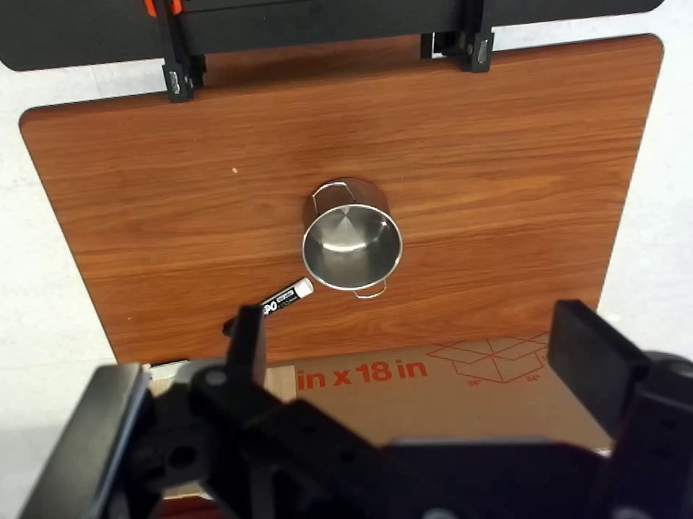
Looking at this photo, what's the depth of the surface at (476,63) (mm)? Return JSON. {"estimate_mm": 472}
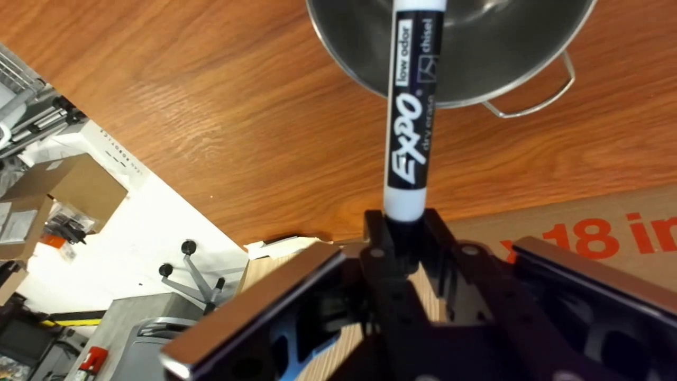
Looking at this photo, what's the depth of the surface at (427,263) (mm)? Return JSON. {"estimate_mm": 160}
